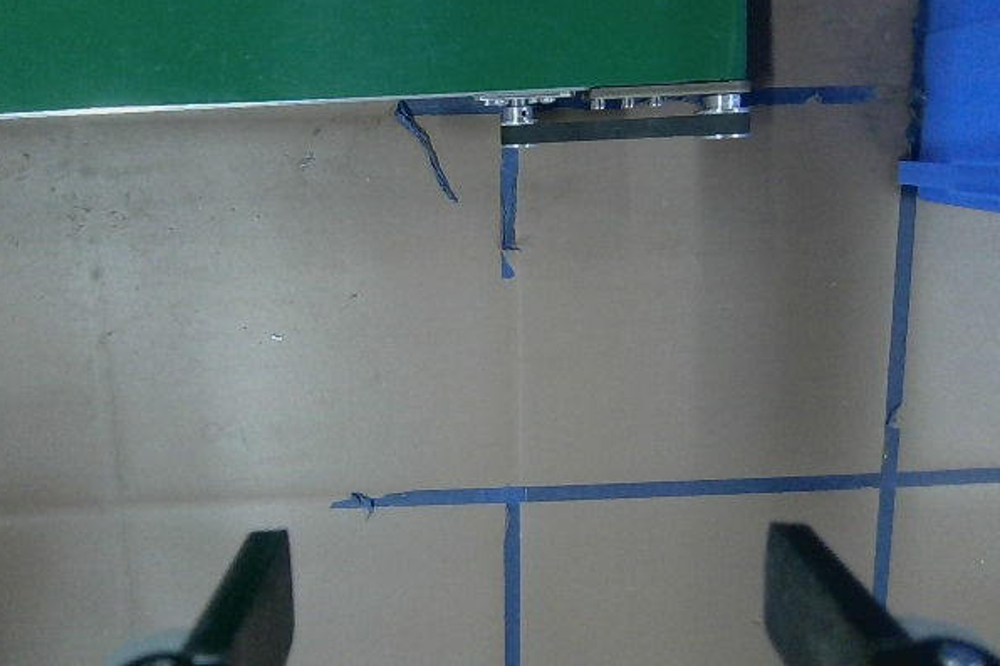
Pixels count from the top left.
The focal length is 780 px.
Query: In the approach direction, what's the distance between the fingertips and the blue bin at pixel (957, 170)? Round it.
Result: ~10 in
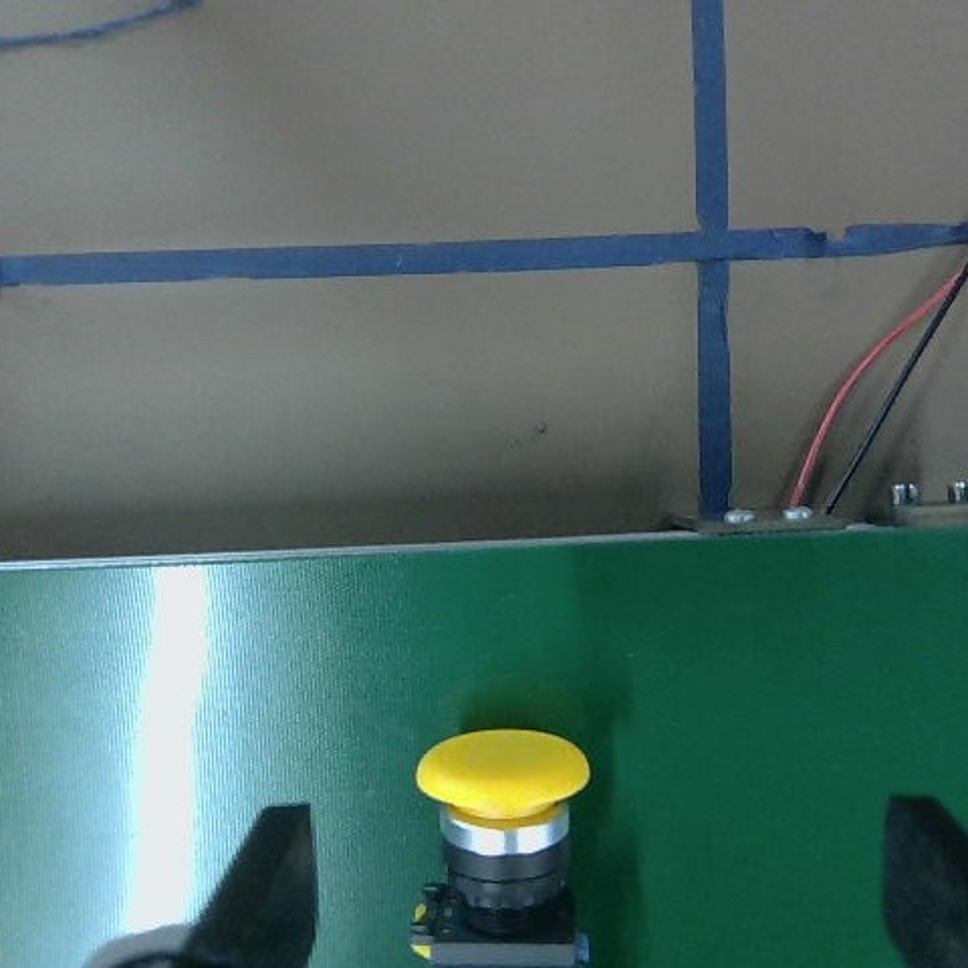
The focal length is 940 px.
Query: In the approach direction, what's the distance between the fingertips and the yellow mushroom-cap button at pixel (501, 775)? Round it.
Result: ~2 in
